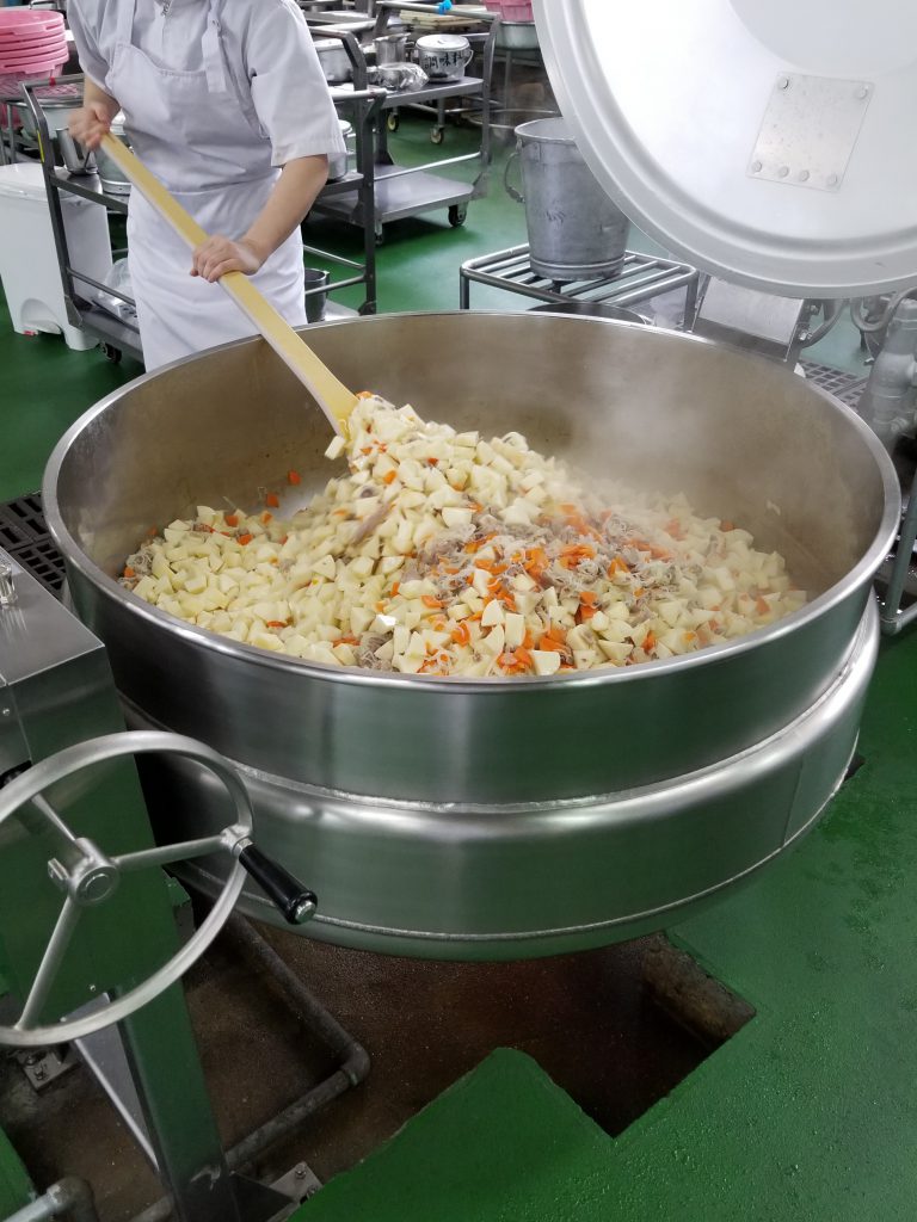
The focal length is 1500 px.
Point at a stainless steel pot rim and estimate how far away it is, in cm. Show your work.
Pixel: (477, 683)
Edge pixels: (61, 549), (893, 537)
Apparent size = sqrt((893 - 61)**2 + (549 - 537)**2) = 832 px
Physical size ~ 109.4 cm
Depth = focal length * physical size / apparent size = 1500 * 109.4 / 832 = 197.2 cm
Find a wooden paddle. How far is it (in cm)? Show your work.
Pixel: (241, 294)
Edge pixels: (106, 135), (349, 413)
Apparent size = sqrt((349 - 106)**2 + (413 - 135)**2) = 369 px
Physical size ~ 68.2 cm
Depth = focal length * physical size / apparent size = 1500 * 68.2 / 369 = 277.2 cm
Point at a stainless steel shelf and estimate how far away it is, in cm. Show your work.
Pixel: (596, 290)
Edge pixels: (461, 275), (696, 285)
Apparent size = sqrt((696 - 461)**2 + (285 - 275)**2) = 235 px
Physical size ~ 63.9 cm
Depth = focal length * physical size / apparent size = 1500 * 63.9 / 235 = 407.9 cm
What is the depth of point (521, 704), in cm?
189.7
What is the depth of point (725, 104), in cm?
210.7
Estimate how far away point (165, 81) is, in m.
3.18
